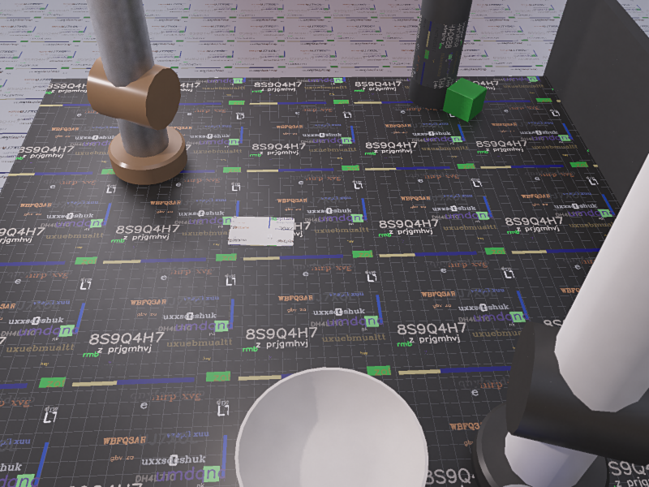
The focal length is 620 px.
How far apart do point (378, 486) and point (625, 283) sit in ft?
1.068

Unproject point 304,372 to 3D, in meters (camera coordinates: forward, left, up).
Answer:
(0.640, 0.021, -0.133)

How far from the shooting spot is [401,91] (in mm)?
1084

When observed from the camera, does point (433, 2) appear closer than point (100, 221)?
No

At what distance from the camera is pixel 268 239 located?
2.704 feet

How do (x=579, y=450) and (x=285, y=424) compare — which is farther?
(x=285, y=424)

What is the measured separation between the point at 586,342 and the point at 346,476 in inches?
11.07

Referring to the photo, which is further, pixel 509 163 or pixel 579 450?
pixel 509 163

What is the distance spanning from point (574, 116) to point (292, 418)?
710 mm

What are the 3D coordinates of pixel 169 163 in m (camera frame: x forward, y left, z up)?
(0.880, 0.220, 0.113)

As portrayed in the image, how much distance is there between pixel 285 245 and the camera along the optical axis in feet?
2.680

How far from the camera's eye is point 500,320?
0.743m

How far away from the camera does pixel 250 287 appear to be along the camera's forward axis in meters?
0.766

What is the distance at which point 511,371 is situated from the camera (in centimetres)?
55.4

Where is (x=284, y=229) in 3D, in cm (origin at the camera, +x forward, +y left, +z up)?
(83.8, 5.4, 1.9)

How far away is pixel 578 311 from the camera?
0.436 meters

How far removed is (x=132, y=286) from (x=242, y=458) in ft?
0.930

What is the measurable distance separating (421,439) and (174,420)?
25.2 cm

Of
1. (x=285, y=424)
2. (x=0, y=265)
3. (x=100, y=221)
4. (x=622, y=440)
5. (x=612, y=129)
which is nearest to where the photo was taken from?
(x=622, y=440)

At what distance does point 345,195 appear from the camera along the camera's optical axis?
0.891 metres

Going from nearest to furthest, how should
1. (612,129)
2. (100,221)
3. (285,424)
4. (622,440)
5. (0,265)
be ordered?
(622,440), (285,424), (0,265), (100,221), (612,129)

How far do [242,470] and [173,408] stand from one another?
120 mm

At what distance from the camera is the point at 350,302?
75.5 centimetres
